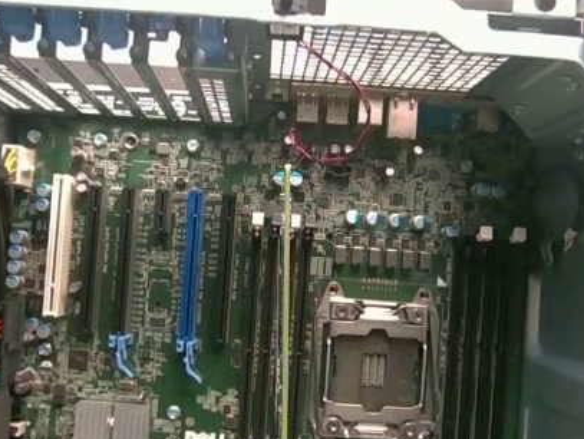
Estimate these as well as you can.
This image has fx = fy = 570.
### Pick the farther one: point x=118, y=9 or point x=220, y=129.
Point x=220, y=129.

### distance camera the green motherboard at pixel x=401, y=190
35.8 centimeters.

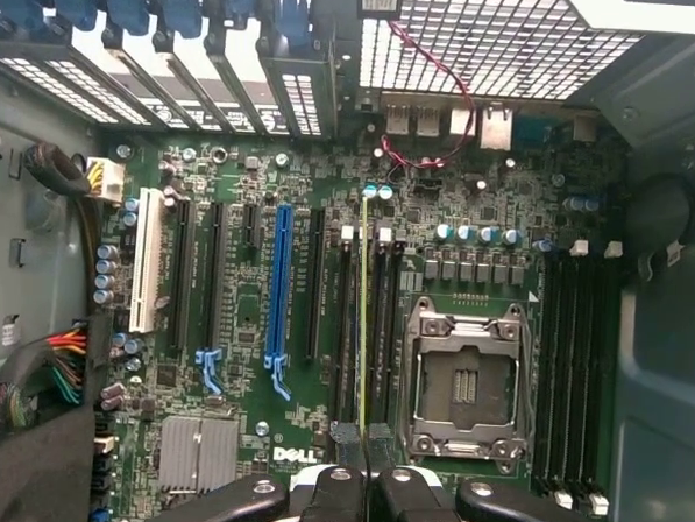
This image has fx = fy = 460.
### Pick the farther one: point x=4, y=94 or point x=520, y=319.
Point x=520, y=319.

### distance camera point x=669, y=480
23.2 centimeters.

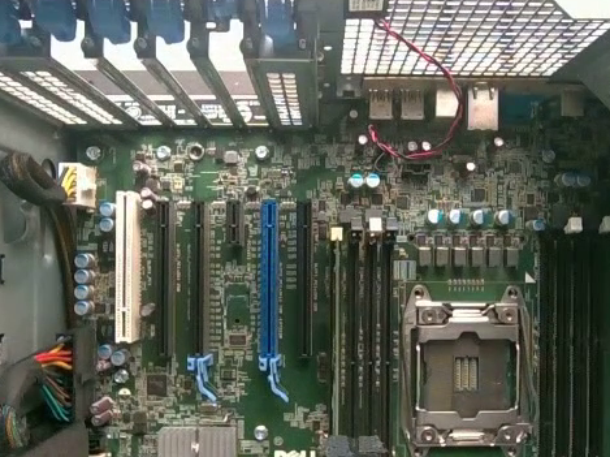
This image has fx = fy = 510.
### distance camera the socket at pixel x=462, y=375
29.4 centimeters.

